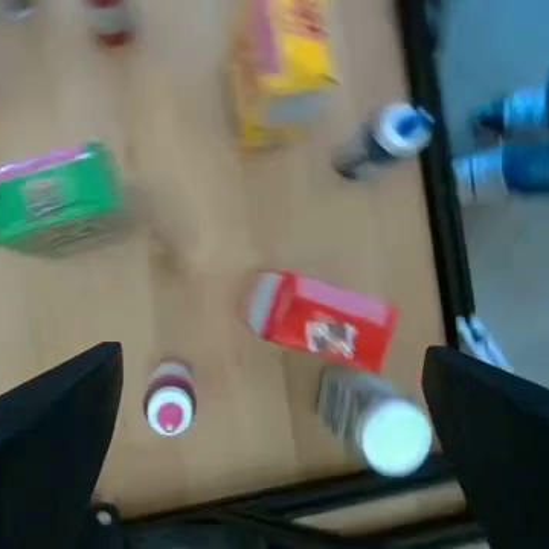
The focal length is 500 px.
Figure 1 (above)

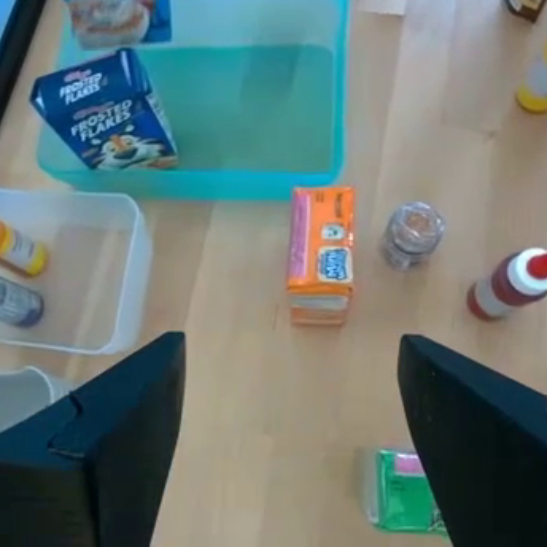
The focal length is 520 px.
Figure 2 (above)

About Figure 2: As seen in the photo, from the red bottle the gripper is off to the left.
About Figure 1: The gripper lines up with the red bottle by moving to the left.
